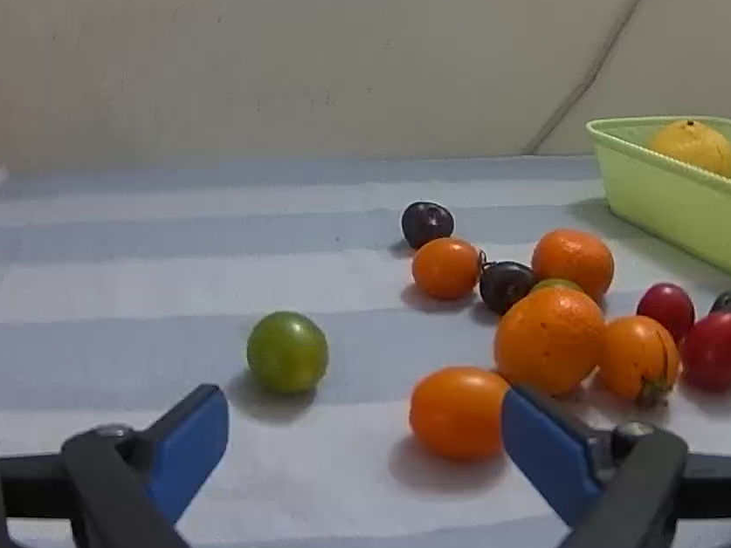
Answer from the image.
If a gradient fades the image to black at its bottom edge, which of the large yellow fruit located at <686, 140> or the lime-green fruit located at <288, 352> would be dimmed more?
the lime-green fruit
To carry something from the large yellow fruit located at <686, 140> over to the lime-green fruit located at <288, 352>, which direction in the camera image does the arm travel, left or right?
left
Tap the large yellow fruit located at <686, 140> on its side farthest from the lime-green fruit located at <288, 352>. Does it scoot right or left as the camera sees it?
left
Would tapping the blue-and-white striped cloth located at <79, 301> from the left move it closer to the middle of the image?
yes
Moving sideways at a steady speed, the small orange tomato located at <637, 348> would exit the picture quickest by heading which way, left or right?
right
Which half of the photo could be discarded by mistake without losing the small orange tomato located at <637, 348>, right or left?
left
